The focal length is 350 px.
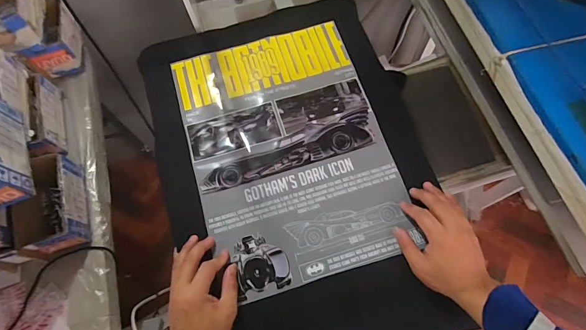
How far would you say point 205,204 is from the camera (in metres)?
0.531

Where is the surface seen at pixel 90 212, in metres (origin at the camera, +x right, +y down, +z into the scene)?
(-0.389, 0.092, 0.670)

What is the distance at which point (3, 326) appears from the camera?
0.607 m

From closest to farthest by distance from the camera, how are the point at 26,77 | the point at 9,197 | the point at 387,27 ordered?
the point at 9,197 → the point at 26,77 → the point at 387,27

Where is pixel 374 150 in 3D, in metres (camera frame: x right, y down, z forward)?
(0.129, -0.023, 0.551)

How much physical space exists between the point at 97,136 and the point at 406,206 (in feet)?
2.151

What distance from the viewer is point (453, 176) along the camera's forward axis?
641 millimetres

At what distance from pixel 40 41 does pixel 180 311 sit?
0.615m

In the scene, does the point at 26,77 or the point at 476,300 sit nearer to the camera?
the point at 476,300

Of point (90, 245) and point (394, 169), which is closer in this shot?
point (394, 169)

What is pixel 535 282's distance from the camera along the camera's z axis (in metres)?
1.360

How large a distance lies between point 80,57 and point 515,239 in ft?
5.188

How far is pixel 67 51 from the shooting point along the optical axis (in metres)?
0.742

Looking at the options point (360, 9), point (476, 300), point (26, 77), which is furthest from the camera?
point (360, 9)

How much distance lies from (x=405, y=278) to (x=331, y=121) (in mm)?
265

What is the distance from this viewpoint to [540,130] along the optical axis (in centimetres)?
44.8

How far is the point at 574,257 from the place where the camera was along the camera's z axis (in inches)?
19.99

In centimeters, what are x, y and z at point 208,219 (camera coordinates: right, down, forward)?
(-12.7, 8.1, 52.2)

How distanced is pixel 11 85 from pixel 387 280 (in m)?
0.728

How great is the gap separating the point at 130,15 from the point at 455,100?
0.751m

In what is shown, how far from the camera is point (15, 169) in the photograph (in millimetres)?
492

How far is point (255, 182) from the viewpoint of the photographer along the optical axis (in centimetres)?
53.8

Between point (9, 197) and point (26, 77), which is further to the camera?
point (26, 77)
